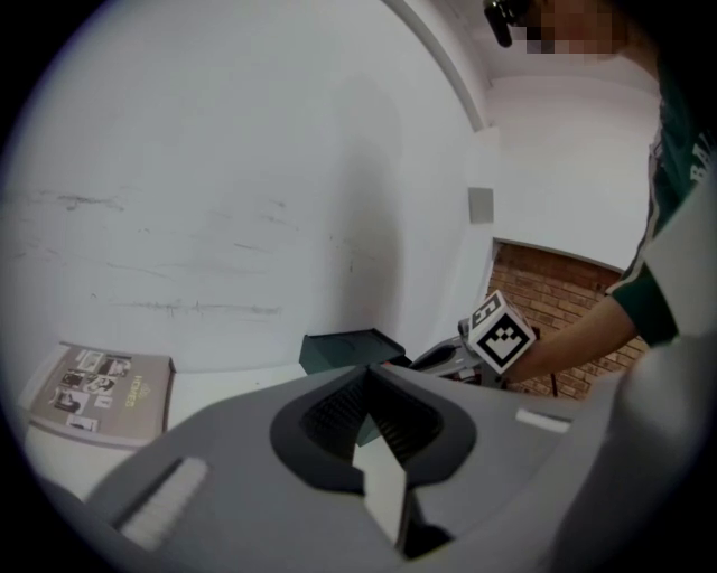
Depth-wise, which is further back, the spot at [299, 193] or the box at pixel [344, 348]? -> box at pixel [344, 348]
Is the separation between the spot at [417, 231] and the camera under 30 cm? Write 1 for yes and 0 for no. -> 0
Can you tell how far the spot at [333, 215] is from the camera? Measure in centimetres. Digits only. -> 35.0
Distance between the box at pixel [344, 348] and the spot at [299, 193] please
Measure in centimetres. Digits only. -> 35.0
Which of the spot at [402, 337] and the spot at [424, 203] is the camera farther from? -> spot at [402, 337]
More than 40 cm between the camera and the spot at [489, 315]? Write 1 for yes and 0 for no. -> 0
If I'm looking through this camera, how far away is the spot at [478, 348]? Measure in centimetres. Digits only. -> 17.0
need distance the spot at [478, 348] to the spot at [489, 315]
Measure in centimetres. Digits only. -> 4.4
